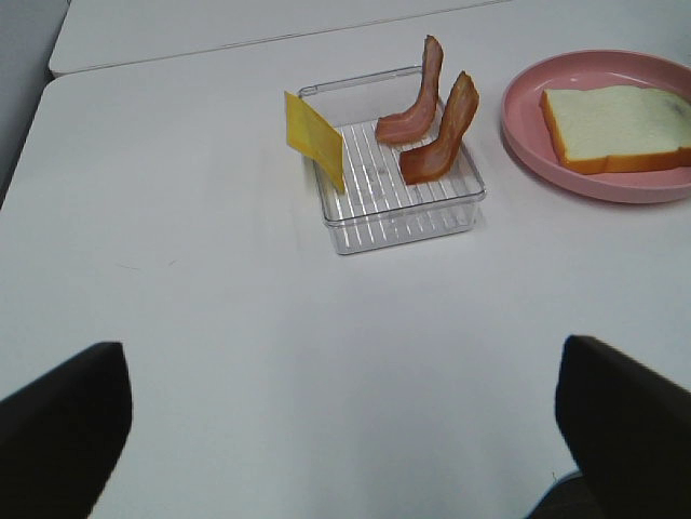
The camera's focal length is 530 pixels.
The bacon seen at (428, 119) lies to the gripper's right.
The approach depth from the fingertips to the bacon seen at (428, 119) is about 17in.
